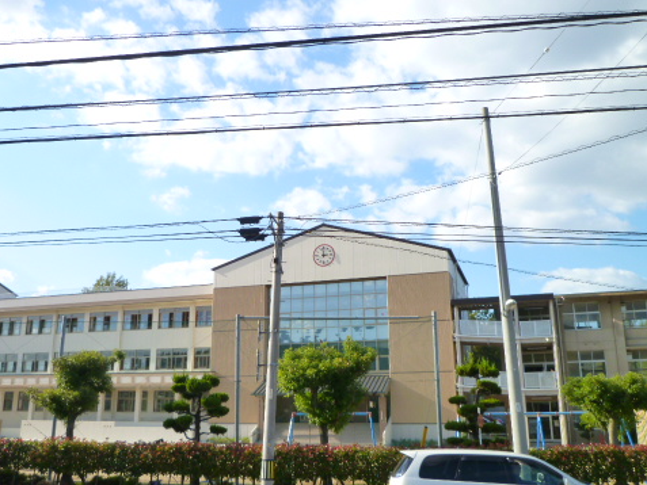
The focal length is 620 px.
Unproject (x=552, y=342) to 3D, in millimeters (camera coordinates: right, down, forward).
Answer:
(12440, 5434, 34539)

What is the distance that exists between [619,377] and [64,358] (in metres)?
17.9

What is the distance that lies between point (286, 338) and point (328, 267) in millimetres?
5105

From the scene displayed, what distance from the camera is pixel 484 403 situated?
21233 millimetres

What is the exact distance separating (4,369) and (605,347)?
40.4 metres

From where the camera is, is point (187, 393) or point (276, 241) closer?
point (276, 241)

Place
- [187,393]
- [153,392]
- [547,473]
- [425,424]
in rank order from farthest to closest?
1. [153,392]
2. [425,424]
3. [187,393]
4. [547,473]

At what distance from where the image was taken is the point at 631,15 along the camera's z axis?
9033 millimetres

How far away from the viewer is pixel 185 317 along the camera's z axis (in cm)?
4221

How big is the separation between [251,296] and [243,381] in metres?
5.33

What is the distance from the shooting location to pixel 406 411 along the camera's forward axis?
35.0 metres

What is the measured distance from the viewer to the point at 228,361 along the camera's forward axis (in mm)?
38688

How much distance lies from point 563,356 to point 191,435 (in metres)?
21.3

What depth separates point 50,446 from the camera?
15983 millimetres

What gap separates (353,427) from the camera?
34.2 m

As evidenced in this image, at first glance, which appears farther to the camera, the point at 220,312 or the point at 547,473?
the point at 220,312

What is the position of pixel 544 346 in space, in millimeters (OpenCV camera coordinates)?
(12531, 5906, 36049)

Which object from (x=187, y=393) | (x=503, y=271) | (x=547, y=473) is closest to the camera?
(x=547, y=473)

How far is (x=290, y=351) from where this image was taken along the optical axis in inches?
1002

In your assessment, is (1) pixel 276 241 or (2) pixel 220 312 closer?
(1) pixel 276 241

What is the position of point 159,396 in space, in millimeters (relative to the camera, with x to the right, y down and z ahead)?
(-11069, 10386, 41341)

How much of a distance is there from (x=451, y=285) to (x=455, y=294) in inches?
67.3

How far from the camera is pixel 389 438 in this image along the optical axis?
34.3 meters
